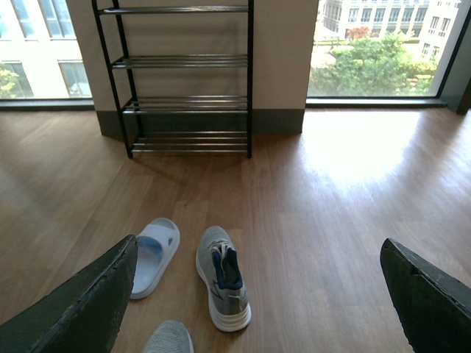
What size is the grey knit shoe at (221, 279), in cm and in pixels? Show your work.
Real size ≈ 24.5 cm
Edge pixels: (207, 228), (235, 330)
Apparent size = √((235 − 207)² + (330 − 228)²) = 106 px
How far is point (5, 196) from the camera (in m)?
0.958
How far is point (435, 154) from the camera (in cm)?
121.2
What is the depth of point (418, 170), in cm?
110.1
